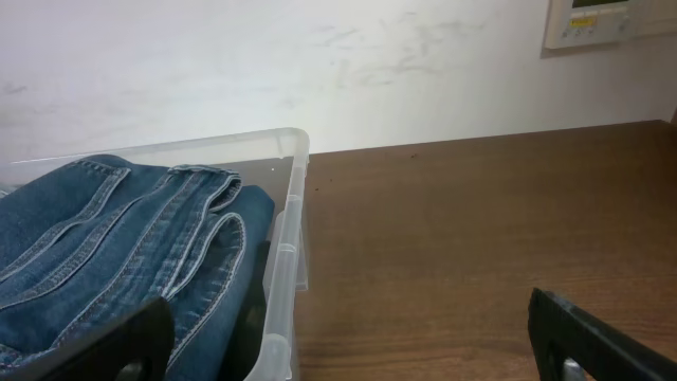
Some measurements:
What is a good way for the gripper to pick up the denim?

Pinch a raised fold of the fabric and lift it straight up so it clears the container's rim.

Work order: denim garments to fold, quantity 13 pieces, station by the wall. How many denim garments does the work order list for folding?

13 pieces

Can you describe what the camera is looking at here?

A clear plastic bin holding folded blue denim sits on the left side of a brown wooden surface, and the rest of the surface is mostly bare. Behind it is a white wall with faint scuff marks, with part of a pale device with a small screen at the top right. Two dark gripper fingers reach in at the lower edges.

The spot at pixel x=610, y=258 or the spot at pixel x=399, y=217: which one is farther away from the camera?

spot at pixel x=399, y=217

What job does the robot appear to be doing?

Probably moving or sorting clothes

